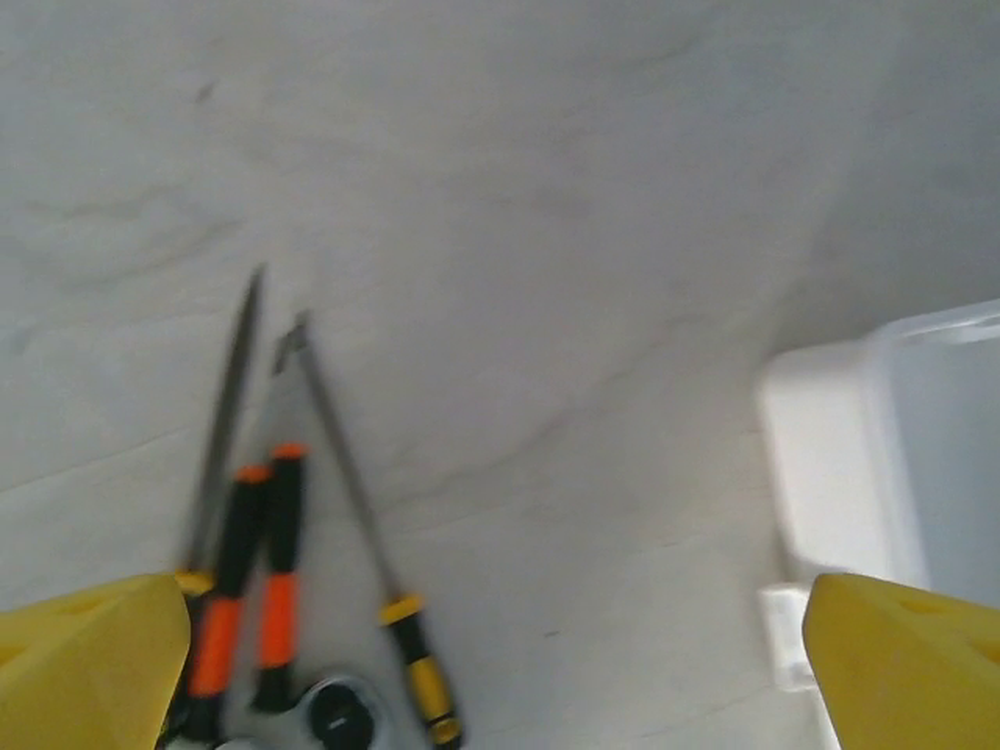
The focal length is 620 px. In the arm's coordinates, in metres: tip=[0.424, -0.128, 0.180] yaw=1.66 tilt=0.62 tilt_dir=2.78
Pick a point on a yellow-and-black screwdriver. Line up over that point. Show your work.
Yellow-and-black screwdriver: at (414, 672)
Where the gripper would land: (374, 505)
Gap right in the picture ~ 0.014 m
Gap up in the picture ~ -0.063 m
Picture right, in the arm's axes = (cos(yaw), sin(yaw)) = (cos(1.66), sin(1.66)) = (-0.089, 0.996)
Picture up, in the arm's axes = (-sin(yaw), cos(yaw)) = (-0.996, -0.089)
Move = gap right * picture right + gap up * picture up = 0.014 * (-0.089, 0.996) + (-0.063) * (-0.996, -0.089) = (0.062, 0.020) m
New position = tip + move = (0.424, -0.128) + (0.062, 0.020) = (0.486, -0.108) m
Distance to move = sqrt(0.062**2 + 0.020**2) = 0.065 m
Lined up before moving (within 0.02 m)? 0.065 >= 0.02, so no
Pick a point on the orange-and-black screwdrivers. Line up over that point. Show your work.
Orange-and-black screwdrivers: at (277, 611)
Where the gripper would land: (374, 505)
Gap right in the picture ~ -0.035 m
Gap up in the picture ~ -0.036 m
Picture right, in the arm's axes = (cos(yaw), sin(yaw)) = (cos(1.66), sin(1.66)) = (-0.089, 0.996)
Picture up, in the arm's axes = (-sin(yaw), cos(yaw)) = (-0.996, -0.089)
Move = gap right * picture right + gap up * picture up = -0.035 * (-0.089, 0.996) + (-0.036) * (-0.996, -0.089) = (0.039, -0.032) m
New position = tip + move = (0.424, -0.128) + (0.039, -0.032) = (0.463, -0.160) m
Distance to move = sqrt(0.039**2 + (-0.032)**2) = 0.050 m
Lined up before moving (within 0.02 m)? 0.050 >= 0.02, so no
